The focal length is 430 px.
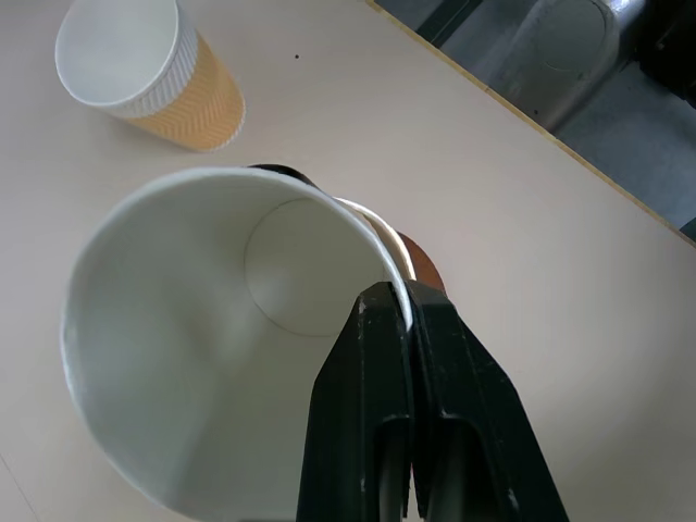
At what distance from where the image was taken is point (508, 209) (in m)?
0.237

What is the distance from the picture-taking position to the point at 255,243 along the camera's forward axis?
0.155m

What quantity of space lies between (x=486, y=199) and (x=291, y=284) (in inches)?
5.30

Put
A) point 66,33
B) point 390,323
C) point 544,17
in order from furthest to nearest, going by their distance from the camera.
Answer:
point 544,17 > point 66,33 > point 390,323

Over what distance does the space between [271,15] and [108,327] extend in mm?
265

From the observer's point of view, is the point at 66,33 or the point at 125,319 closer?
the point at 125,319

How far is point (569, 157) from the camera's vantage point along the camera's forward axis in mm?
235

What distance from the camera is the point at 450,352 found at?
6.7 centimetres

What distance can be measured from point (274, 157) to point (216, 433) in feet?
0.651

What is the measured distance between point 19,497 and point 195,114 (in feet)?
0.922

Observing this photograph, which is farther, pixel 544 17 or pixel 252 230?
pixel 544 17

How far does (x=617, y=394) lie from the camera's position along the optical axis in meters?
0.214

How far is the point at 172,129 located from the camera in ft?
0.775

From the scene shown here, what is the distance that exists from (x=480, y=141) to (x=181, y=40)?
164 mm

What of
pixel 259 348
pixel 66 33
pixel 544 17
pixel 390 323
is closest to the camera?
pixel 390 323

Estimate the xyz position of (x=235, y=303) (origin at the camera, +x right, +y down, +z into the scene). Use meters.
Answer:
(-0.040, 0.015, 0.150)

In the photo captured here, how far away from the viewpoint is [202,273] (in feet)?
0.426

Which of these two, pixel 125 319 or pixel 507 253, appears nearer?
pixel 125 319

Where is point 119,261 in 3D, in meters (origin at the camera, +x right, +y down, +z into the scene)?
(-0.045, 0.000, 0.083)

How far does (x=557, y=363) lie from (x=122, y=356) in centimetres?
20.8

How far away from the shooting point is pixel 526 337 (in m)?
0.226

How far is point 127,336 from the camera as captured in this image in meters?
0.091

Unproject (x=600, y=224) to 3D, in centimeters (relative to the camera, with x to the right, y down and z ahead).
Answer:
(13.5, -2.0, 22.7)
